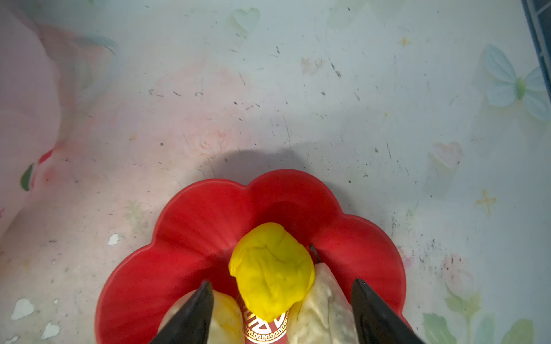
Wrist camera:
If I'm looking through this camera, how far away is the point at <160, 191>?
Somewhere near 215 millimeters.
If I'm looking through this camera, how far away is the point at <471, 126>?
Somewhere near 246 millimeters.
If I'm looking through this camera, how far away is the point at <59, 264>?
Somewhere near 199 millimeters.
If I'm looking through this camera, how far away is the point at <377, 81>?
Somewhere near 249 millimeters.
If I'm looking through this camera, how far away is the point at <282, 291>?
Somewhere near 146 millimeters.
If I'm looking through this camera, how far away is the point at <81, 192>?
Somewhere near 210 millimeters.
